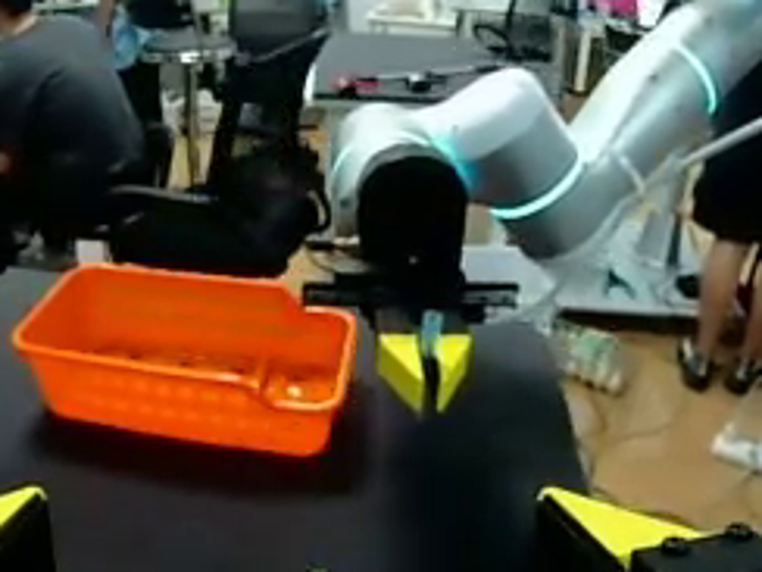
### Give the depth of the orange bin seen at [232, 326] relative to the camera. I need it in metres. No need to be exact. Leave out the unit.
0.66

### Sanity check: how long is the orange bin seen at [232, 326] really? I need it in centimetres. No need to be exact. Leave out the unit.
32

